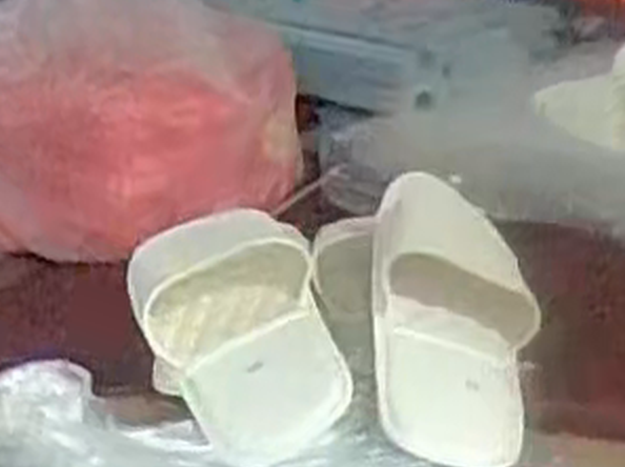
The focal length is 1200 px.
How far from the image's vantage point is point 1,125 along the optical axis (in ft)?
3.207

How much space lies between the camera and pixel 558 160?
103.1 cm

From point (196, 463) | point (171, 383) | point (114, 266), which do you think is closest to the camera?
point (196, 463)

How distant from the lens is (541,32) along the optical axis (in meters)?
1.319

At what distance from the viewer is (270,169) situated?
104.8cm

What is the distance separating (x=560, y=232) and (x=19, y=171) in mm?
437

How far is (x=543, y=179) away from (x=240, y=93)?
26.6 centimetres

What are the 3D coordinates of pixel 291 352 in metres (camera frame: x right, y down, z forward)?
(-0.013, 0.073, 0.733)

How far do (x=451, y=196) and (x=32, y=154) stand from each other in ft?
1.131

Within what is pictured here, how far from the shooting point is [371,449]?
2.210ft

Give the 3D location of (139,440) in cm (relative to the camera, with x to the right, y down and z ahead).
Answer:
(-9.9, 11.9, 68.5)

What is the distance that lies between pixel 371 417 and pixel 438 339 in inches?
3.41

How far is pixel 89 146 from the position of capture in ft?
3.222

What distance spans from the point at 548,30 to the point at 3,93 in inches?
24.41

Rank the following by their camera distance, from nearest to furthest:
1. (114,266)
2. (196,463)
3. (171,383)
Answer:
(196,463)
(171,383)
(114,266)

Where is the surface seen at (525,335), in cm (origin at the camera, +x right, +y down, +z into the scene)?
(14.1, 6.7, 78.9)

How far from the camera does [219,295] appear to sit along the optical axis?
2.554ft

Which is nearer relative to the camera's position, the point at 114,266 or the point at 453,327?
the point at 453,327

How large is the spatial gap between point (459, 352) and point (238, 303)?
14.6 centimetres

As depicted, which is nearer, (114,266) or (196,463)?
(196,463)

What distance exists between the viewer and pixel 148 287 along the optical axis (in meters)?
0.784

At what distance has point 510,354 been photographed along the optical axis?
0.759 meters

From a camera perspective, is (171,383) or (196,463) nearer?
(196,463)
